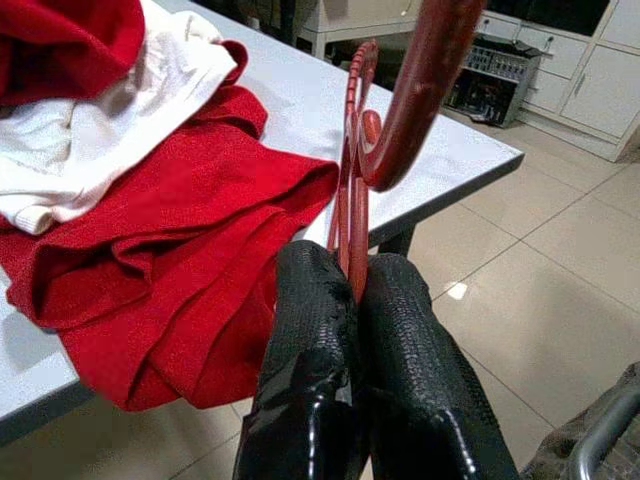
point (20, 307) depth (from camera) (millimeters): 164
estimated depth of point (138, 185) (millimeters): 230
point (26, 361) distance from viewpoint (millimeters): 158
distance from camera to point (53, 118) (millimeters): 230
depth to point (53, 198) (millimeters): 200
